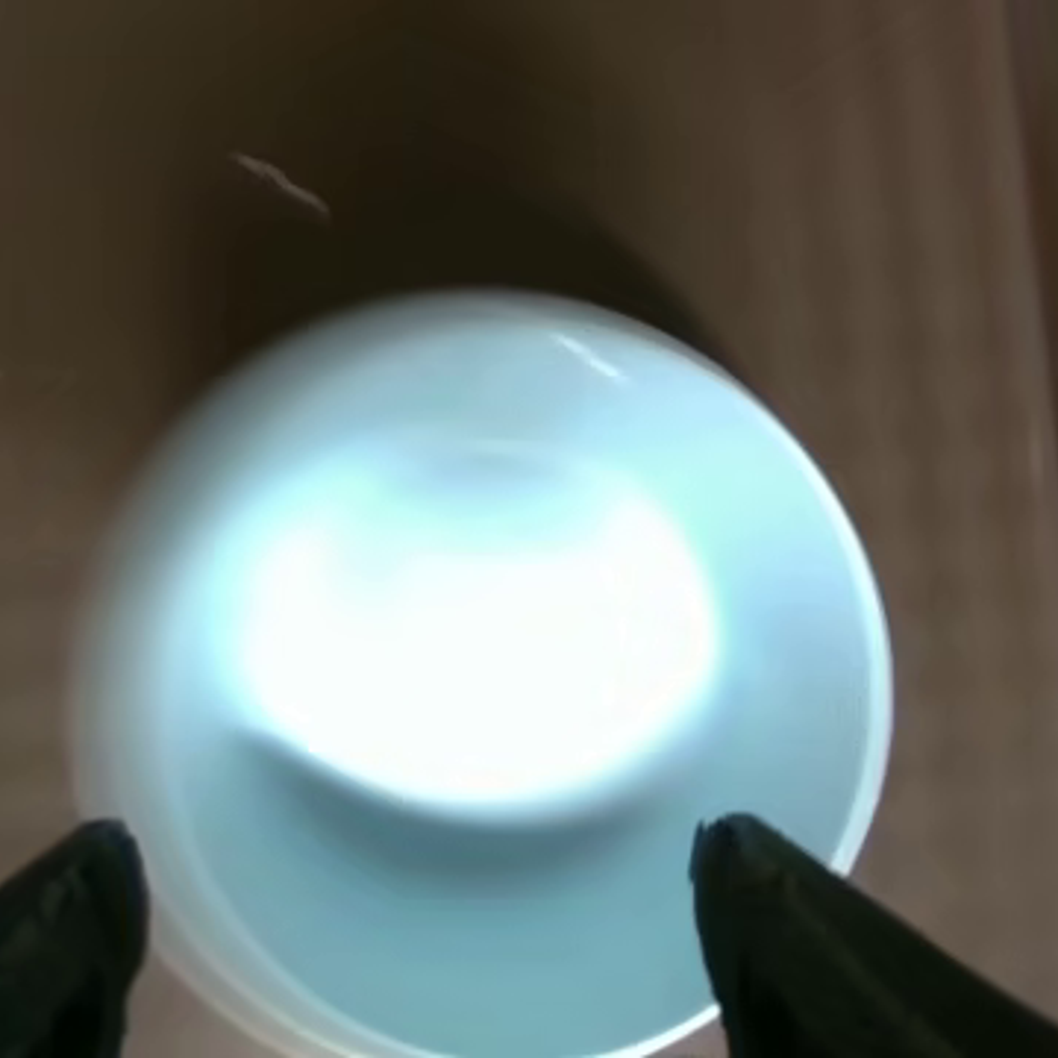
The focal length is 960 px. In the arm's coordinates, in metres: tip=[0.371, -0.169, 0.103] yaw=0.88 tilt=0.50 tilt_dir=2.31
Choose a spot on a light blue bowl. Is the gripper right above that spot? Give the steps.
Light blue bowl: pixel (483, 642)
Spot straight below the gripper: (365, 709)
Error right in the picture ~ 0.025 m
Error up in the picture ~ 0.014 m
Picture right, in the arm's axes = (cos(yaw), sin(yaw)) = (cos(0.88), sin(0.88)) = (0.637, 0.771)
Picture up, in the arm's axes = (-sin(yaw), cos(yaw)) = (-0.771, 0.637)
Move = error right * picture right + error up * picture up = 0.025 * (0.637, 0.771) + 0.014 * (-0.771, 0.637) = (0.005, 0.028) m
Target = tip + move = (0.371, -0.169) + (0.005, 0.028) = (0.376, -0.141) m
Distance to move = sqrt(0.005**2 + 0.028**2) = 0.028 m
Lined up (within 0.02 m)? 0.028 >= 0.02, so no
